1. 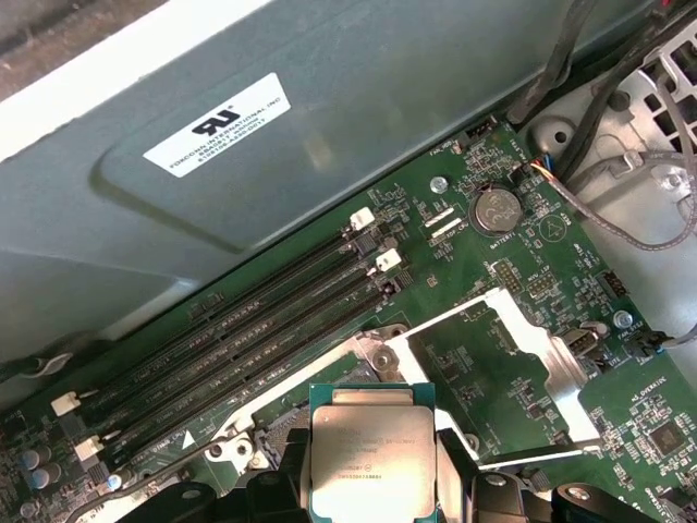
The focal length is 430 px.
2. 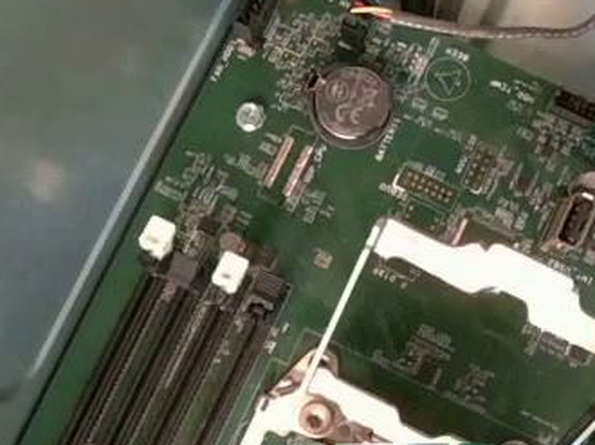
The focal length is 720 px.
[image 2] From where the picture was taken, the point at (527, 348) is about 7.2 in away.
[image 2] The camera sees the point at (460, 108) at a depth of 7.6 in.
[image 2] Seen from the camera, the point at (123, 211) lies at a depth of 7.6 in.
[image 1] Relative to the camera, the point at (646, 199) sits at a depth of 8.3 in.
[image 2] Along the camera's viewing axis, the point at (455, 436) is 7.0 in out.
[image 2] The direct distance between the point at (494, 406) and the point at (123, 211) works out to 4.4 in.
